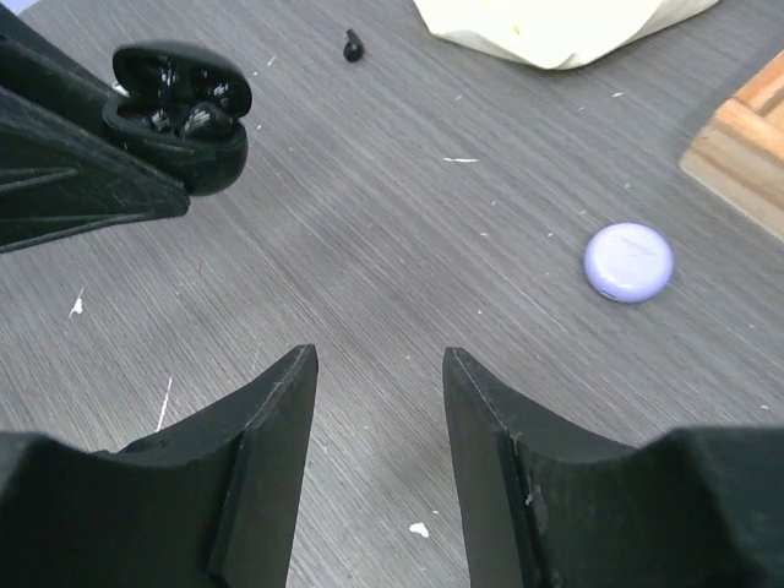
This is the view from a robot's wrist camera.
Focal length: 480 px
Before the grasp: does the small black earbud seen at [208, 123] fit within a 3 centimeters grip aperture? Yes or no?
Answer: Yes
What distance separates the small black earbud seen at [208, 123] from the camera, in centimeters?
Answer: It's roughly 16.4 centimeters from the lens.
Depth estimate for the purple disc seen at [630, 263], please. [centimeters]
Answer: Estimated at 27.9 centimeters.
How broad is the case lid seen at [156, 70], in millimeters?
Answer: That'd be about 20 millimeters.
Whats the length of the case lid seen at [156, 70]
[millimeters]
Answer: Looks like 46 millimeters.
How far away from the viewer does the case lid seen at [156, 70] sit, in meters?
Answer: Looks like 0.165 meters.
